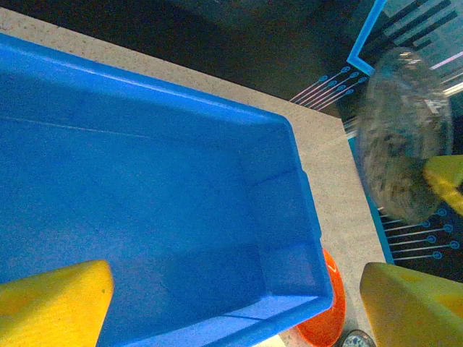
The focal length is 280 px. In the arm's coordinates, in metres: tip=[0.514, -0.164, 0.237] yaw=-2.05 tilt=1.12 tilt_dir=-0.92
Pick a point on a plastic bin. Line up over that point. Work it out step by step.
Plastic bin: pixel (176, 183)
Going straight down, the gripper lands at: (71, 299)
Error right in the picture ≈ 0.084 m
Error up in the picture ≈ 0.134 m
Picture right, in the arm's axes = (cos(yaw), sin(yaw)) = (cos(-2.05), sin(-2.05)) = (-0.461, -0.887)
Picture up, in the arm's axes = (-sin(yaw), cos(yaw)) = (0.887, -0.461)
Move = error right · picture right + error up · picture up = 0.084 · (-0.461, -0.887) + 0.134 · (0.887, -0.461) = (0.080, -0.136) m
Goal = tip + move = (0.514, -0.164) + (0.080, -0.136) = (0.594, -0.300) m
Length of the move = √(0.080² + (-0.136)²) = 0.158 m
Lined up to begin with (within 0.02 m)? 0.158 ≥ 0.02, so no
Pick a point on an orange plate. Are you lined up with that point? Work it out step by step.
Orange plate: pixel (322, 330)
Going straight down, the gripper lands at: (71, 299)
Error right in the picture ≈ 0.358 m
Error up in the picture ≈ -0.028 m
Picture right, in the arm's axes = (cos(yaw), sin(yaw)) = (cos(-2.05), sin(-2.05)) = (-0.461, -0.887)
Picture up, in the arm's axes = (-sin(yaw), cos(yaw)) = (0.887, -0.461)
Move = error right · picture right + error up · picture up = 0.358 · (-0.461, -0.887) + (-0.028) · (0.887, -0.461) = (-0.190, -0.305) m
Goal = tip + move = (0.514, -0.164) + (-0.190, -0.305) = (0.324, -0.469) m
Length of the move = √((-0.190)² + (-0.305)²) = 0.359 m
Lined up (within 0.02 m)? 0.359 ≥ 0.02, so no
